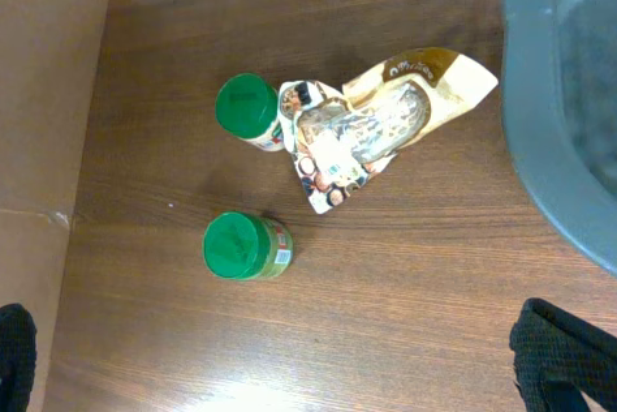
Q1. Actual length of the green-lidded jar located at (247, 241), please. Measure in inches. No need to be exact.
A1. 4 in.

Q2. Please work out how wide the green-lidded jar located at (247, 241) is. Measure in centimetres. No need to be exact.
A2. 6 cm.

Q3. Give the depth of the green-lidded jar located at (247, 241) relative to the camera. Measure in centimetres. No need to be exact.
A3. 41 cm.

